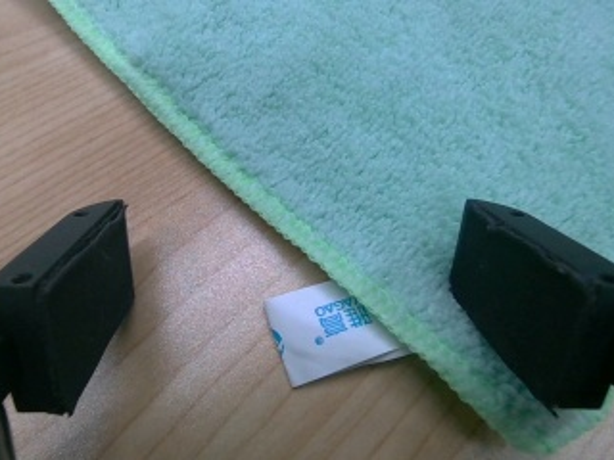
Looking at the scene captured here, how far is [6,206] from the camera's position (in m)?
0.101

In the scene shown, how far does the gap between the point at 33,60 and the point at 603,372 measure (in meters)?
0.158

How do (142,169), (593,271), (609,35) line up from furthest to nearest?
(609,35), (142,169), (593,271)

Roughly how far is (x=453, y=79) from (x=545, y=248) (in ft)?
0.218

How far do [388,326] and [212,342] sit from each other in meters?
0.040

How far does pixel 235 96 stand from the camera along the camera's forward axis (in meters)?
0.106

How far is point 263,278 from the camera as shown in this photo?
0.102 metres

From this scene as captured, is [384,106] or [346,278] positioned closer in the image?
[346,278]

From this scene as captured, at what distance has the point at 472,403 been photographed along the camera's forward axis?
0.084 m

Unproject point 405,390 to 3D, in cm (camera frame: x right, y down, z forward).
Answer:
(2.2, 3.6, 9.6)

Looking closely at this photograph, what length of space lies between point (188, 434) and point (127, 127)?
0.270 ft

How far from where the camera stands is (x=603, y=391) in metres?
0.067

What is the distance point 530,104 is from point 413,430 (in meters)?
0.089

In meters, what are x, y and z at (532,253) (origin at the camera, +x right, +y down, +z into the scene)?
(0.037, 0.004, 0.072)

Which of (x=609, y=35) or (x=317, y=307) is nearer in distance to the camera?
(x=317, y=307)

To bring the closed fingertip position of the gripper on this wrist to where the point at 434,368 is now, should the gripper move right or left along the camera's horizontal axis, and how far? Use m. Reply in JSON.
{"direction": "right", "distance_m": 0.027}

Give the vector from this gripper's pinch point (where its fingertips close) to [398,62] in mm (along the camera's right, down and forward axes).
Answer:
(27, -54, 8)

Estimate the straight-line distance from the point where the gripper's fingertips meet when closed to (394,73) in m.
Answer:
0.056

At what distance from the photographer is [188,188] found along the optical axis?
4.28 inches

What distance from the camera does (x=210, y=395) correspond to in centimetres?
9.0

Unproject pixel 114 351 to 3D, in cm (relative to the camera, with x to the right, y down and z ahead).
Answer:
(-4.4, 2.8, 9.1)

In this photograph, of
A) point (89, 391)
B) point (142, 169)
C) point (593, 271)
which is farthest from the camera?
point (142, 169)

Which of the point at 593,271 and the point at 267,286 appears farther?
the point at 267,286

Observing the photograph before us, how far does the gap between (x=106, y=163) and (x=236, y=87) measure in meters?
0.041

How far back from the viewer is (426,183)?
0.102 m

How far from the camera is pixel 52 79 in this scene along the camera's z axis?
0.118 m

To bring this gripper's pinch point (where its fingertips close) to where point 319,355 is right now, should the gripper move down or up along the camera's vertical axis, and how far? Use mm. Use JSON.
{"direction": "down", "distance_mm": 22}
